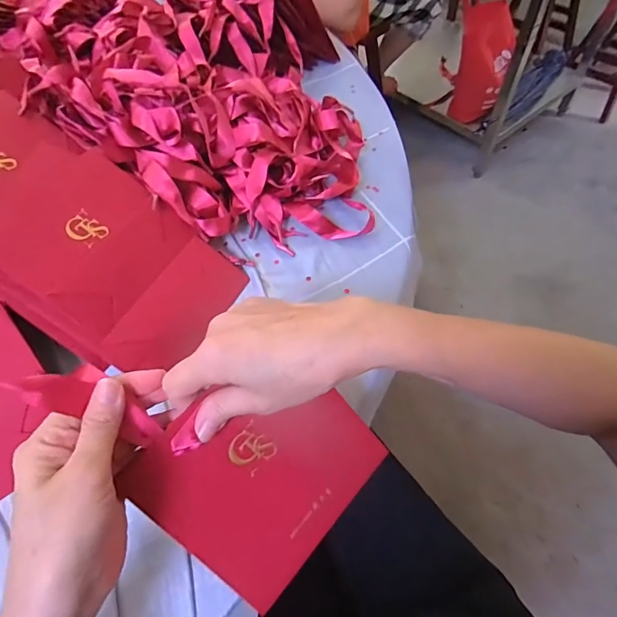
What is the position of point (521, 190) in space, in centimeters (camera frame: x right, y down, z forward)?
(96.4, -53.5, 190.0)

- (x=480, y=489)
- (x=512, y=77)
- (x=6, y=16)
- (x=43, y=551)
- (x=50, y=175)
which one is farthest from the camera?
(x=512, y=77)

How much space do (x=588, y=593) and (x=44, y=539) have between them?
1.221 meters

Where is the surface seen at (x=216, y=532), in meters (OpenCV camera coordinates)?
(-0.060, 0.145, 0.276)

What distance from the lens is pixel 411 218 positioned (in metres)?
0.466

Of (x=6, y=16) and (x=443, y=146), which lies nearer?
(x=6, y=16)

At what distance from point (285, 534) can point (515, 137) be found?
81.07 inches

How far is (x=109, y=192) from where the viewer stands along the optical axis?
39.0cm

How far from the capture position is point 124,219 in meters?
0.385

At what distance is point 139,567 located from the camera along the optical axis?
0.981ft

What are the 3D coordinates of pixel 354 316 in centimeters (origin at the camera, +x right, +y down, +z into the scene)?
(2.6, 0.4, 23.8)

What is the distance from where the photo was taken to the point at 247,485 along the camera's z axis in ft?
0.937

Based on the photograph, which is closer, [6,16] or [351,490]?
[351,490]

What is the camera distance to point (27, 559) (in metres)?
0.191

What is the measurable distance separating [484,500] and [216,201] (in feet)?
3.551

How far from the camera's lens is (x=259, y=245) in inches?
17.93

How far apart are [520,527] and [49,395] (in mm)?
1198

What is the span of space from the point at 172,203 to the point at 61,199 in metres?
0.097

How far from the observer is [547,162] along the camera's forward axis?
1.845 m

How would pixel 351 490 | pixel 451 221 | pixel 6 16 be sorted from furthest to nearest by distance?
pixel 451 221 → pixel 6 16 → pixel 351 490

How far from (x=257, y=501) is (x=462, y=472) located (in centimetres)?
102.4

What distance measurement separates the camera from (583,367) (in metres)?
0.262

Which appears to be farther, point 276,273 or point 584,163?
point 584,163
